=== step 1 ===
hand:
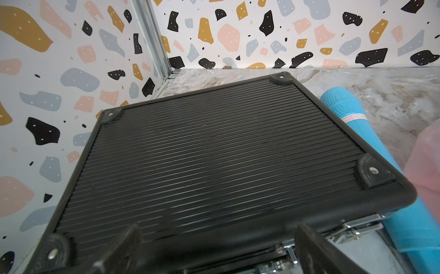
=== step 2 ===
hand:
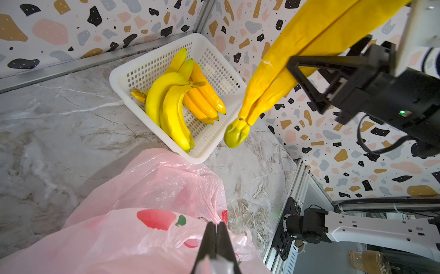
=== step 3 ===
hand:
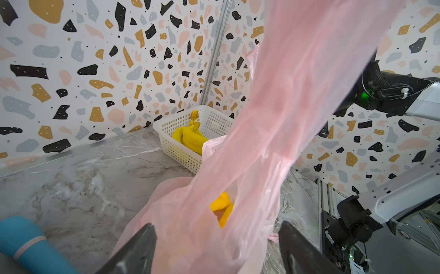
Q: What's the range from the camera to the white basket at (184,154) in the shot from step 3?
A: 482 mm
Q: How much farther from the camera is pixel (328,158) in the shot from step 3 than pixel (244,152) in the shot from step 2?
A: 146 mm
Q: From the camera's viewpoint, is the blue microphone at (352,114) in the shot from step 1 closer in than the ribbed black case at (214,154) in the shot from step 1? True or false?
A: false
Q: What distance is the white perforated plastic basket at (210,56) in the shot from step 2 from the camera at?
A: 524 mm
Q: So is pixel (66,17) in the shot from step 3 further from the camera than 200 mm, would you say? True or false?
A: true
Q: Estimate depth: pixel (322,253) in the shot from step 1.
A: 68 mm
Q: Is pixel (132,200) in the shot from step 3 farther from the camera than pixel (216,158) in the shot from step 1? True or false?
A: true
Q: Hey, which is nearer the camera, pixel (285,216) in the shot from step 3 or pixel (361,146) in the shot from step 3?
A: pixel (285,216) in the shot from step 3
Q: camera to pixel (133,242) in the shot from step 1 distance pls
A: 87 mm
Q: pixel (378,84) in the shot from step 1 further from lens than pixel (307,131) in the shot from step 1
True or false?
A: true
